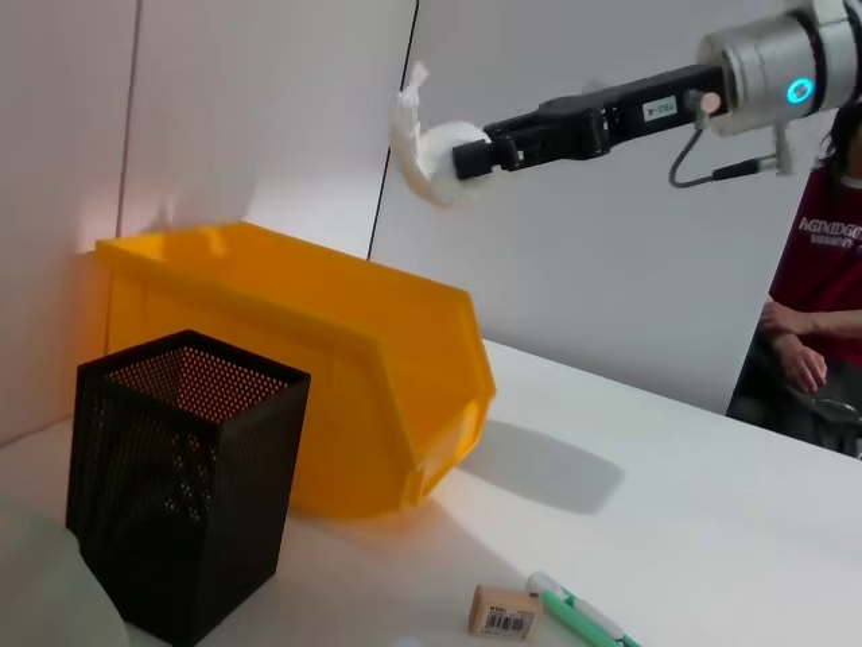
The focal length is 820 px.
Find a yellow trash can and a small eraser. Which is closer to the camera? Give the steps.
Yellow trash can: pixel (259, 272), depth ≈ 58.8 cm
Small eraser: pixel (507, 613), depth ≈ 40.0 cm
Depths: 40.0 < 58.8
Closer to the camera: small eraser
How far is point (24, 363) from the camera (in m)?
0.474
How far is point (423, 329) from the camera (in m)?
0.553
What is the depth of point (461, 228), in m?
0.876
